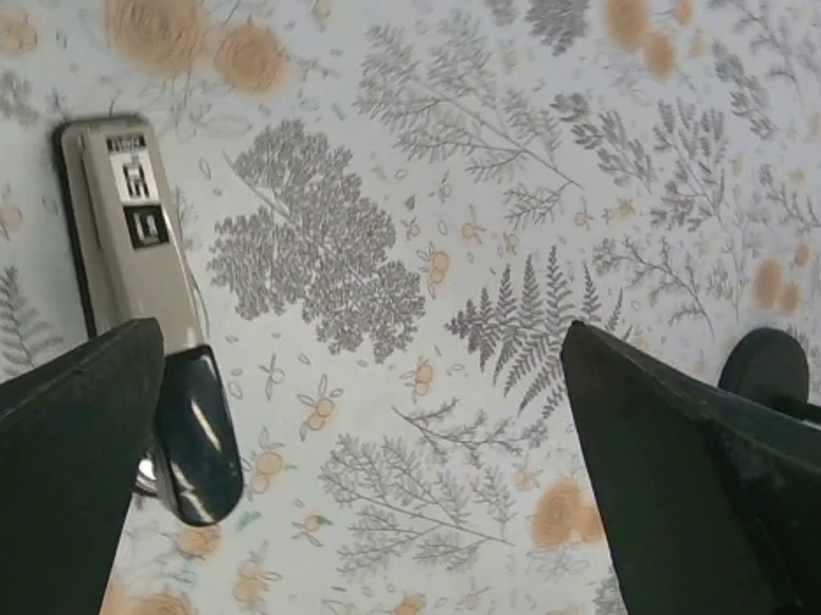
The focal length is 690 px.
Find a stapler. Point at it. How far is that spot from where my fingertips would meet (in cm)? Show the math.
Where the fingertips would meet: at (363, 341), depth ≈ 14.9 cm
Stapler: at (123, 224), depth ≈ 23.3 cm
Ahead = object depth − fingertip depth = 23.3 − 14.9 = 8.4 cm
Right of the fingertips ≈ -8.2 cm
Down from the fingertips ≈ -2.9 cm
Total distance = √(ahead² + right² + down²) = √(8.4² + (-8.2)² + (-2.9)²) = 12.1 cm
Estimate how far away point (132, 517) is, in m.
0.29
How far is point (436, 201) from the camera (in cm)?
35.6
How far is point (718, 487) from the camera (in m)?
0.09
